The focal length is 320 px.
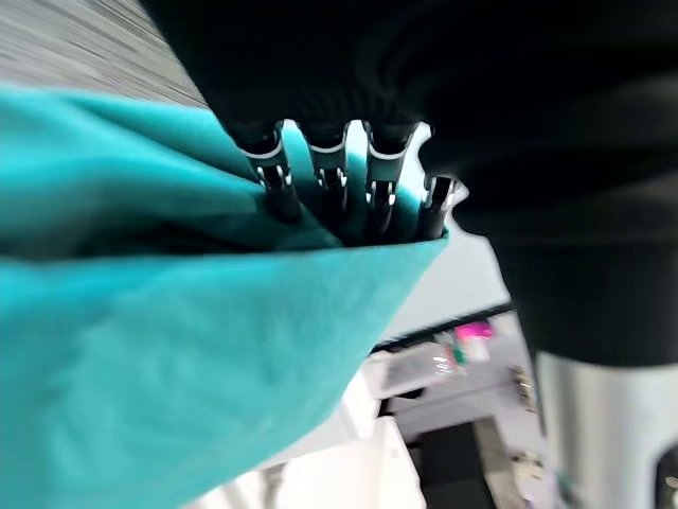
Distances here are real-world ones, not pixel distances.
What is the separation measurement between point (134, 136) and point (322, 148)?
7.1 centimetres

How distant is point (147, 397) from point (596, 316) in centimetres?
12.6

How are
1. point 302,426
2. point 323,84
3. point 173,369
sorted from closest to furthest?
point 323,84
point 173,369
point 302,426

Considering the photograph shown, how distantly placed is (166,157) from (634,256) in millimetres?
138

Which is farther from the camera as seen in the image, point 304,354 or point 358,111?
point 304,354

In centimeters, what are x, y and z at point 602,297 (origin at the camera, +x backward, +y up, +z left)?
(-6.8, -0.7, -5.4)

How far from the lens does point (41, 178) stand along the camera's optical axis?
9.3 cm

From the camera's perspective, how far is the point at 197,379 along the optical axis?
10.5 centimetres

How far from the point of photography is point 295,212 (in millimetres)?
122

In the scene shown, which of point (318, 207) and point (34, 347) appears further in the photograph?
point (318, 207)

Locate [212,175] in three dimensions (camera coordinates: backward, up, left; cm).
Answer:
(-10.9, 3.0, 4.6)

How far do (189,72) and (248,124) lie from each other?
16mm

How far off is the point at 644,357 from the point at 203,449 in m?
0.129

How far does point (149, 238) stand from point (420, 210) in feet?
0.318

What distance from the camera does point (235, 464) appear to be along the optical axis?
0.404 feet

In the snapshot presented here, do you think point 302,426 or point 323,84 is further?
point 302,426

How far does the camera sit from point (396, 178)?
110 millimetres

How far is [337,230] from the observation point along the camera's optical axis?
5.59 inches

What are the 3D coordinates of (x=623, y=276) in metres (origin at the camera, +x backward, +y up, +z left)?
(-0.064, -0.002, -0.055)

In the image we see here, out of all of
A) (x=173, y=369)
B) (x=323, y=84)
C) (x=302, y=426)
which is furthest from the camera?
(x=302, y=426)

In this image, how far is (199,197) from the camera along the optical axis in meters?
0.108

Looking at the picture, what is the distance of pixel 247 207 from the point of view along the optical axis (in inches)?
4.54

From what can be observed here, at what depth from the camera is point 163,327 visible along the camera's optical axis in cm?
9.4
